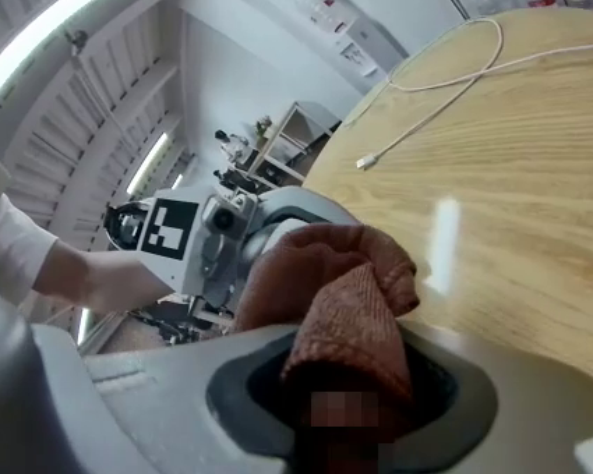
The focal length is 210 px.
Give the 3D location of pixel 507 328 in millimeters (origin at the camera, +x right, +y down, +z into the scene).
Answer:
(108, 55, 74)

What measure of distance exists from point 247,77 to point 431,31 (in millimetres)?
2142

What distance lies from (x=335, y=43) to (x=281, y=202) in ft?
6.217

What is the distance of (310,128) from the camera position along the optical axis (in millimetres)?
2766

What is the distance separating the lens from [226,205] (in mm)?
174

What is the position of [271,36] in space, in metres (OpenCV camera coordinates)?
(-0.346, -1.787, 1.477)

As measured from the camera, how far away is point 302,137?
3017 millimetres

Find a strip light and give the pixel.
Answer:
(56,10)

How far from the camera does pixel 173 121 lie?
377.2cm

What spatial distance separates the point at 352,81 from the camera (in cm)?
161.0

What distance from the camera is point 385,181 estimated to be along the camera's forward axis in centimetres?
22.3

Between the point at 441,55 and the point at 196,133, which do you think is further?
the point at 196,133

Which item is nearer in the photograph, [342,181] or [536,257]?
[536,257]

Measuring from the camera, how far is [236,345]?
0.079 metres

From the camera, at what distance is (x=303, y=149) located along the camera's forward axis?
10.730 ft

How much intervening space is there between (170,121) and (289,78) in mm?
3138

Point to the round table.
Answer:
(571, 184)

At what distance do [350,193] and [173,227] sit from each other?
0.709 feet
